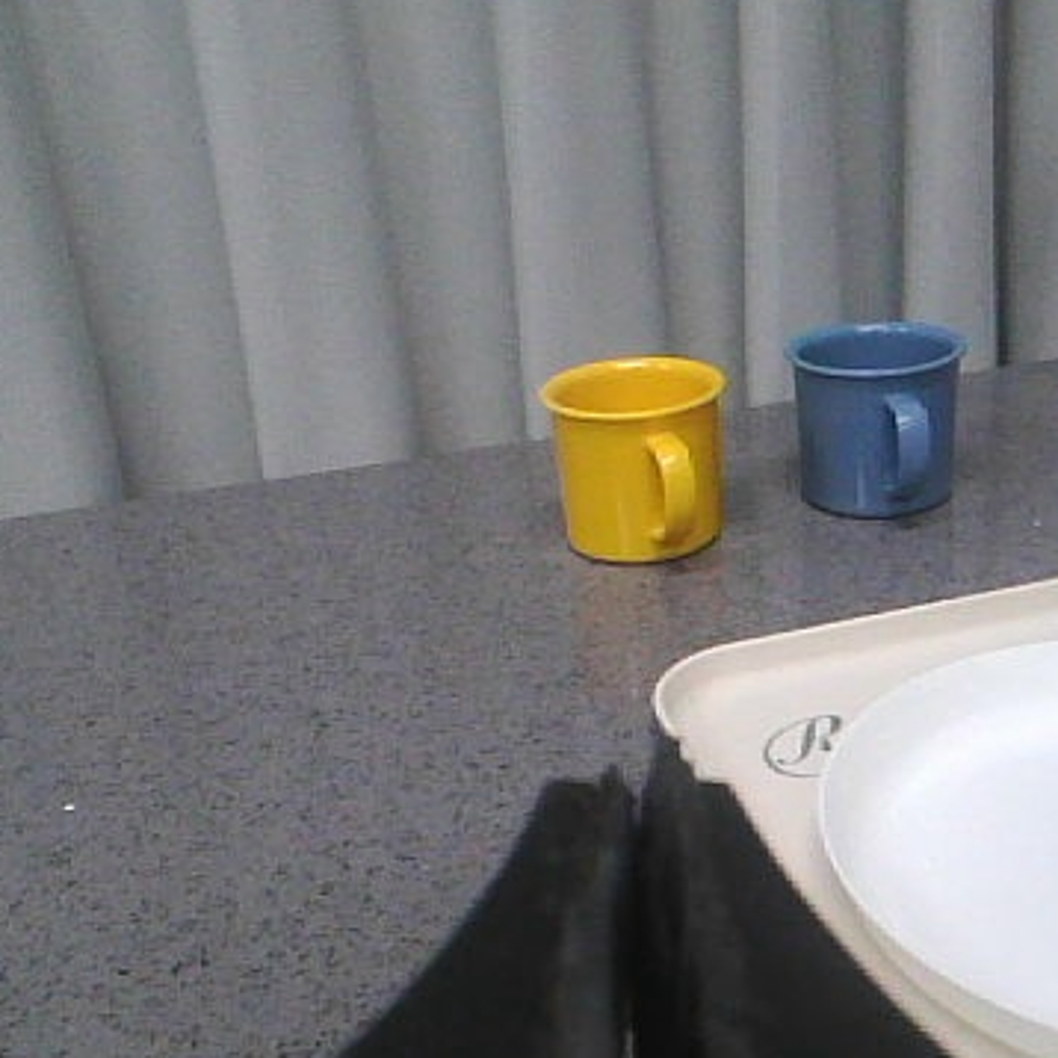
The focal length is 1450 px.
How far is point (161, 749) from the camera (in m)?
0.496
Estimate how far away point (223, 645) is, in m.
0.567
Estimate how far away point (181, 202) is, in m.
0.693
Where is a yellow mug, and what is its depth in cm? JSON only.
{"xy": [633, 453], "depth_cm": 58.6}
